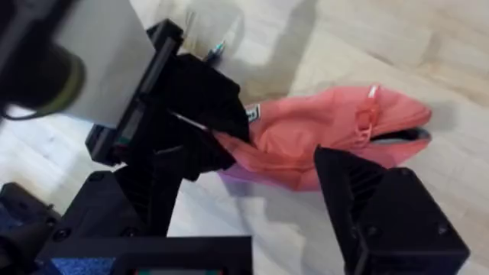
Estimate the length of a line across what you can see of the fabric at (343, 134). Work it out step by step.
Physical size ≈ 17.2 cm
Edges: (234, 158), (430, 116)
Apparent size = sqrt((430 - 234)^2 + (158 - 116)^2) = 200 px
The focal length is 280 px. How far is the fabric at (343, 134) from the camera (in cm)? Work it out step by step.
Distance from the camera = focal length * physical size / apparent size = 280 * 17.2 / 200 = 24.1 cm
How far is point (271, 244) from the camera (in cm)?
32.8
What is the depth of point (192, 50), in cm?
33.8
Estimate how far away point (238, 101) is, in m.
0.235
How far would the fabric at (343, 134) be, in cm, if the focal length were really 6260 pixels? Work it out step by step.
Distance from the camera = focal length * physical size / apparent size = 6260 * 17.2 / 200 = 538.4 cm
